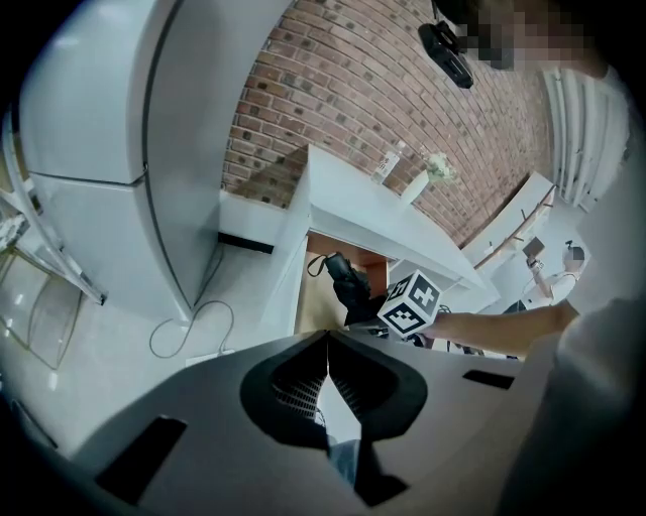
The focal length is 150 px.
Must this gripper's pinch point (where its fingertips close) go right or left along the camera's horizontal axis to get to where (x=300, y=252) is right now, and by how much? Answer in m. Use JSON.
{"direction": "left", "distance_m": 0.064}

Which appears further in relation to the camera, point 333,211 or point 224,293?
point 224,293

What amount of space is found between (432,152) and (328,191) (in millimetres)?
864

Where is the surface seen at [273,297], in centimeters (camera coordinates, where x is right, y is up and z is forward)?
(-18.2, -14.2, 50.9)

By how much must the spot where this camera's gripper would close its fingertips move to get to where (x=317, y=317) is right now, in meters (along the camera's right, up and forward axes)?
(-0.029, -0.120, 0.307)

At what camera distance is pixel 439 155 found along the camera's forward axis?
568 mm

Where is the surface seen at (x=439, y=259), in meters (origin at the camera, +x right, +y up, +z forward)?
(0.354, -0.006, 0.405)

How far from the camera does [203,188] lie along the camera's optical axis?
1.457 ft

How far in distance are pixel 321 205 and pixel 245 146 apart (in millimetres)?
654

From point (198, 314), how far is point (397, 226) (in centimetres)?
88.5

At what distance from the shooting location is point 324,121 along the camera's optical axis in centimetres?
53.6

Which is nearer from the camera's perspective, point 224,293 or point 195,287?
point 195,287

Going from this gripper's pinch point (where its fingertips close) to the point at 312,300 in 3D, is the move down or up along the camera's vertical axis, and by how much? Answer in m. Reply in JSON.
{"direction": "down", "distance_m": 0.071}

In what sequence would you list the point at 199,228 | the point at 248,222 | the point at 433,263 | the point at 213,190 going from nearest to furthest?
1. the point at 433,263
2. the point at 199,228
3. the point at 213,190
4. the point at 248,222

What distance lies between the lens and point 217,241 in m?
0.859

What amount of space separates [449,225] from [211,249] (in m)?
1.803

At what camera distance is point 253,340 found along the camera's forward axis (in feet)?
2.075

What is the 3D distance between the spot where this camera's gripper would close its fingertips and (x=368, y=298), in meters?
0.210

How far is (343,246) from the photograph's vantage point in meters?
0.403

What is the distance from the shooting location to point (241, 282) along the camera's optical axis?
787 mm

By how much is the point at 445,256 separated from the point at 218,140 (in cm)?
95.9

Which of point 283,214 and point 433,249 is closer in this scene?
point 433,249

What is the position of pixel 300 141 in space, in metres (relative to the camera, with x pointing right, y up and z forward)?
(-0.112, 0.531, 0.591)

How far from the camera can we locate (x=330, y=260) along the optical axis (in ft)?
0.966

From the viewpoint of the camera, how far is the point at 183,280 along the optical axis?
43.3cm

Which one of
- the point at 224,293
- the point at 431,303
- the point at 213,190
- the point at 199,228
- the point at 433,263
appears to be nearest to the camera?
the point at 431,303

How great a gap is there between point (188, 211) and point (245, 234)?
50.0 centimetres
